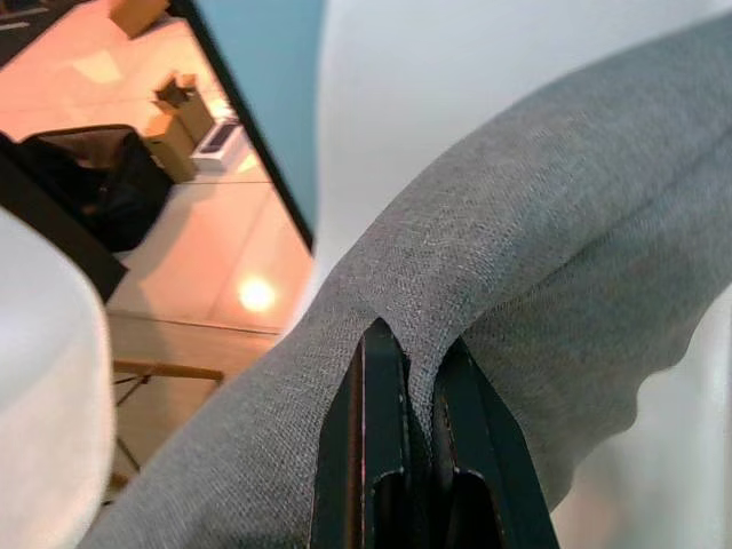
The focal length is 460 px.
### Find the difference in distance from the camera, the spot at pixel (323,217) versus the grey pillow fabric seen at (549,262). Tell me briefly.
It's 15.7 in farther away.

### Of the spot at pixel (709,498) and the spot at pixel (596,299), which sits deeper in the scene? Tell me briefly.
The spot at pixel (709,498) is further away.

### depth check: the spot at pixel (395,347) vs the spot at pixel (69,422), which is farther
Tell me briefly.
The spot at pixel (69,422) is further away.

